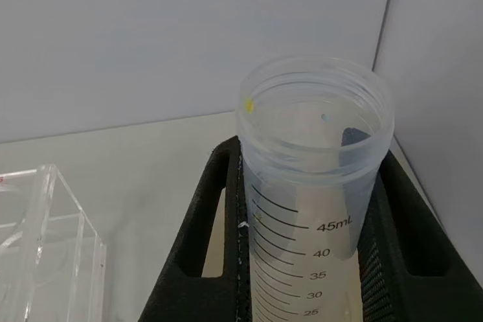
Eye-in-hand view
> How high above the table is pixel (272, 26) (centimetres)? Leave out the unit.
7.0
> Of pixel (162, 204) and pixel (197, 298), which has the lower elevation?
pixel (162, 204)
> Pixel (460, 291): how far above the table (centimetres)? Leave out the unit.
14.3
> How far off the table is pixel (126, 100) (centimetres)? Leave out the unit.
2.4
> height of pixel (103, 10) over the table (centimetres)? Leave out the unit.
9.2
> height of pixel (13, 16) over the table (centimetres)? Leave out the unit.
9.4
